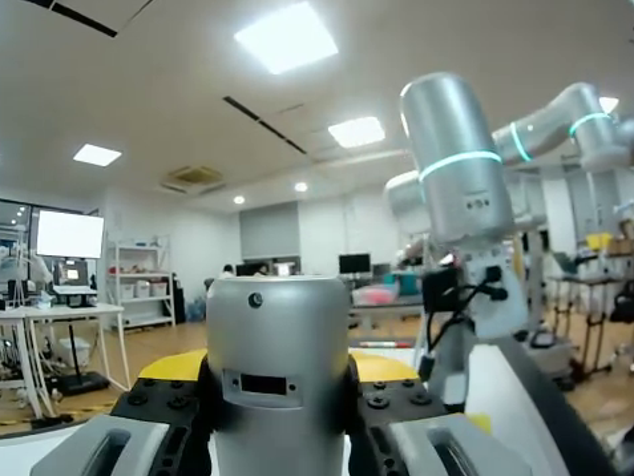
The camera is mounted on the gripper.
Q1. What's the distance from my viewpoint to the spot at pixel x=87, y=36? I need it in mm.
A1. 1108 millimeters

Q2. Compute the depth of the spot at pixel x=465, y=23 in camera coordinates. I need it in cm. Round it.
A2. 149 centimeters

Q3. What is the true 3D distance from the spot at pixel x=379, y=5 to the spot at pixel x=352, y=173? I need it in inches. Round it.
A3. 129 inches

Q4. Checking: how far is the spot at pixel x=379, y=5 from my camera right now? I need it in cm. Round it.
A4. 145 centimeters

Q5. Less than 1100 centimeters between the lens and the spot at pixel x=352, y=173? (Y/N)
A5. Y

